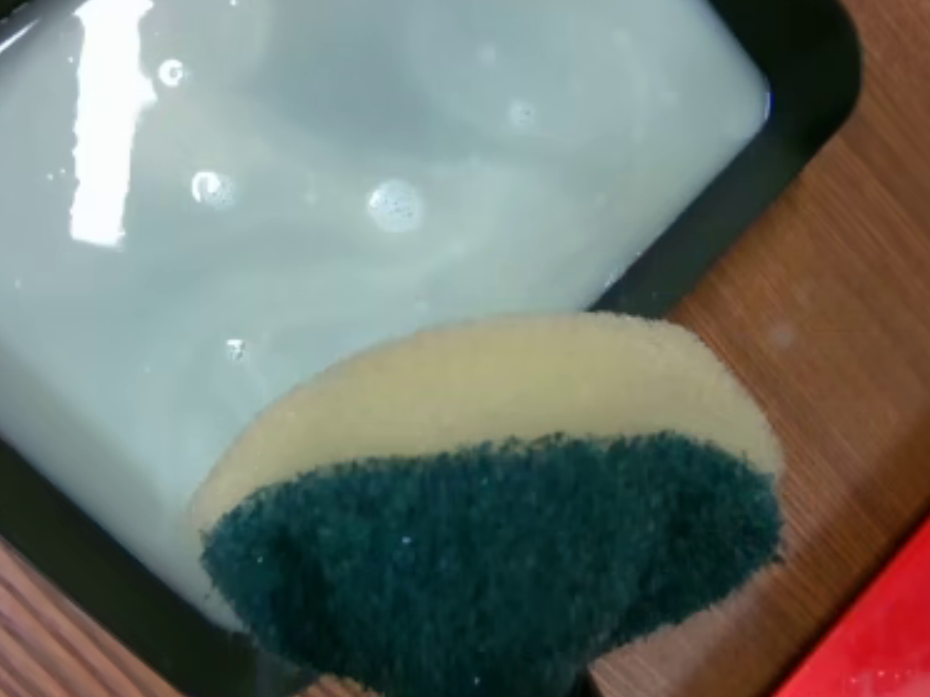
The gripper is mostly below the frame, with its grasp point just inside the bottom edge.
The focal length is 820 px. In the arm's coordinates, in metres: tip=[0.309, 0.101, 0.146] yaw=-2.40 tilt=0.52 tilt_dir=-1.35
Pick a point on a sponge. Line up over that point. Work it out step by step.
Sponge: at (496, 533)
Spot straight below the gripper: (488, 671)
Gap right in the image ≈ -0.007 m
Gap up in the image ≈ 0.022 m
Image right, in the arm's axes = (cos(yaw), sin(yaw)) = (cos(-2.40), sin(-2.40)) = (-0.737, -0.675)
Image up, in the arm's axes = (-sin(yaw), cos(yaw)) = (0.675, -0.737)
Move = gap right × image right + gap up × image up = -0.007 × (-0.737, -0.675) + 0.022 × (0.675, -0.737) = (0.020, -0.011) m
Goal = tip + move = (0.309, 0.101) + (0.020, -0.011) = (0.329, 0.090) m
Distance to move = √(0.020² + (-0.011)²) = 0.023 m
Lined up before moving (within 0.02 m)? 0.023 ≥ 0.02, so no
